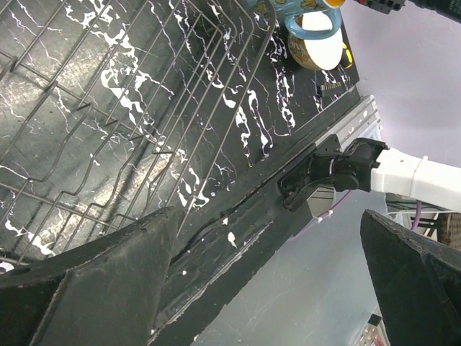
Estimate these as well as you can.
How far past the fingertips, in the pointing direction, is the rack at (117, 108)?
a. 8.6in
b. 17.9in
a
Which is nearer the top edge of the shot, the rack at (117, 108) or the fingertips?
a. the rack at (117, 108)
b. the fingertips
a
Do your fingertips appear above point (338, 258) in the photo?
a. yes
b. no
a
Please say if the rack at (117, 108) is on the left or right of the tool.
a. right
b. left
b
